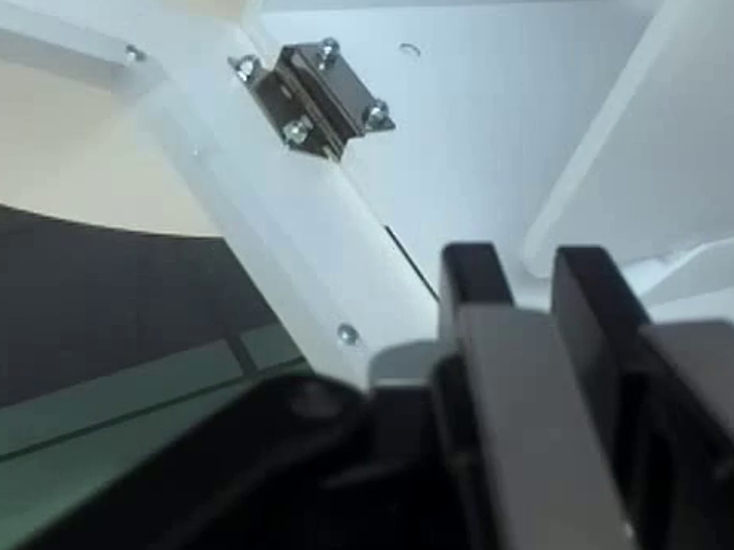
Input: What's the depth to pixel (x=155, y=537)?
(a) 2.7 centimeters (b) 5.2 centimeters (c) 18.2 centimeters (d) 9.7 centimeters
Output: (d)
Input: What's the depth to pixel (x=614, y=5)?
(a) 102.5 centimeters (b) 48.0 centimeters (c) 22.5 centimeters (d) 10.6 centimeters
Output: (b)
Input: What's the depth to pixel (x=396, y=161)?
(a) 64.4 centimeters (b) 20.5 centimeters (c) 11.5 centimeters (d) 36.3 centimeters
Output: (d)
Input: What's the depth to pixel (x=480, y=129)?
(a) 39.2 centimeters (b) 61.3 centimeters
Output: (a)
